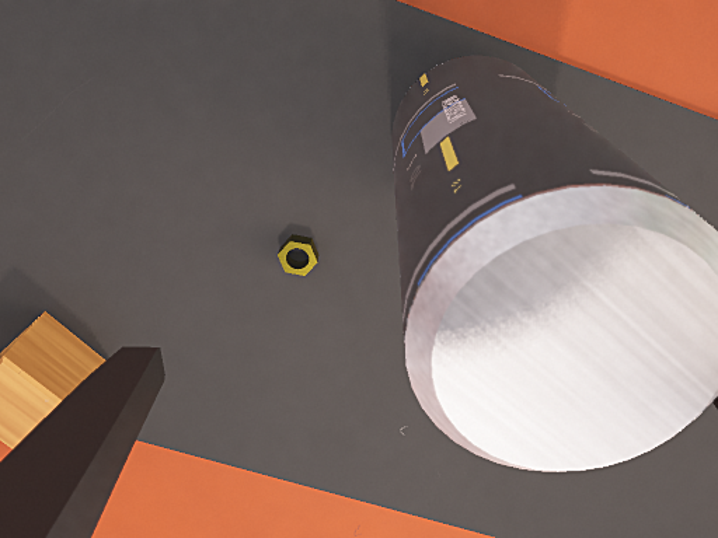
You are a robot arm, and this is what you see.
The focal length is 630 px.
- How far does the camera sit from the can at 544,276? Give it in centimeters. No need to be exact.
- 9 centimeters.
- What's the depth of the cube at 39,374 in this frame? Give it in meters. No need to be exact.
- 0.23 meters.
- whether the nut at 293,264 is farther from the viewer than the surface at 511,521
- No.
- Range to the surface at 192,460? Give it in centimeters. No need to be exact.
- 29 centimeters.
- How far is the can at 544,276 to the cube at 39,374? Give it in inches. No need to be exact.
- 8 inches.
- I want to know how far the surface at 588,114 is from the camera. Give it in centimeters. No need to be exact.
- 21 centimeters.
